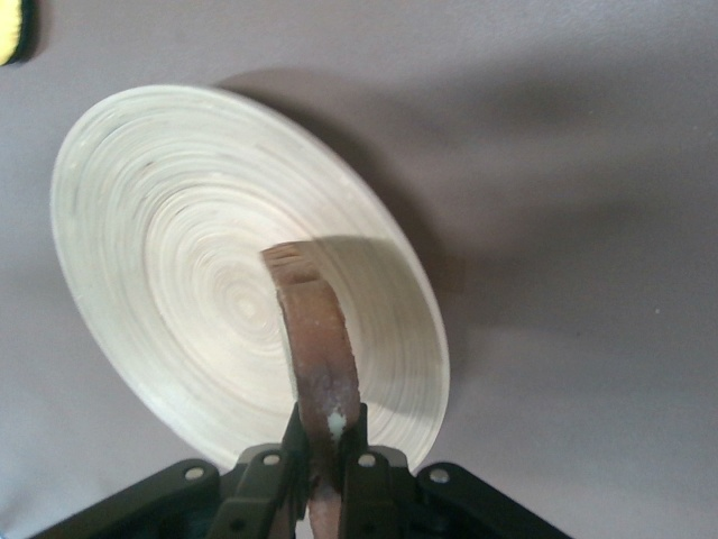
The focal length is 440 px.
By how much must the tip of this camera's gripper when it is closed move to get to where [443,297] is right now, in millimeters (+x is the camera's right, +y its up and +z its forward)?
(58, 45, 90)

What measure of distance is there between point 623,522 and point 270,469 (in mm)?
271

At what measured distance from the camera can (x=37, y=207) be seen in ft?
1.259

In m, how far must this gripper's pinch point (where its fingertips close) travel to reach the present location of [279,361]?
0.171

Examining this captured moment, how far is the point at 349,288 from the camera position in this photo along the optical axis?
24.7cm

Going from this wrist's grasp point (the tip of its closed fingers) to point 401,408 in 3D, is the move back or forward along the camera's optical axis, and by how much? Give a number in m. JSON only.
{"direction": "forward", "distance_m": 0.087}

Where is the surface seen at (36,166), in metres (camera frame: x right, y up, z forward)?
(-0.271, 0.087, 0.357)

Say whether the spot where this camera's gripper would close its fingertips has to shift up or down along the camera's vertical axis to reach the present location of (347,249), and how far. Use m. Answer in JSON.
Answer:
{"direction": "up", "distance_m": 0.071}

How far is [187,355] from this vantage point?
363 mm

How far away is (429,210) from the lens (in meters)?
0.233

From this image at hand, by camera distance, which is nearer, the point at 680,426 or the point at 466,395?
the point at 680,426

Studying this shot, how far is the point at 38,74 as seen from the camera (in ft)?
1.012

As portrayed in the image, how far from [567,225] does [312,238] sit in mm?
134

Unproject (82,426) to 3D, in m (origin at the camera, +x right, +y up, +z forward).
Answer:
(-0.363, -0.201, 0.558)

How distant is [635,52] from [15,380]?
758 millimetres

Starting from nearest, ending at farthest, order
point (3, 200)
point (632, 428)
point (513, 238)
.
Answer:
point (513, 238) < point (632, 428) < point (3, 200)

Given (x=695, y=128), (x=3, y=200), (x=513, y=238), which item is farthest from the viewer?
(x=3, y=200)

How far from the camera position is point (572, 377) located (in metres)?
0.243

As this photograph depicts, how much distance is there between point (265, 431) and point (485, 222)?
0.831 feet

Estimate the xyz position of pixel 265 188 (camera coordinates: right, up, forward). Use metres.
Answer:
(-0.054, 0.047, 0.245)

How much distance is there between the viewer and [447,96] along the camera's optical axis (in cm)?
20.4

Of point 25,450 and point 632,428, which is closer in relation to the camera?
point 632,428

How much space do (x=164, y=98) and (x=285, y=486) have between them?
197 millimetres

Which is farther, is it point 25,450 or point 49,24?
point 25,450

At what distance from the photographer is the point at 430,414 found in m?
0.235

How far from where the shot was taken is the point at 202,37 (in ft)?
0.795

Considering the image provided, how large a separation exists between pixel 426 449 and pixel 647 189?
172 mm
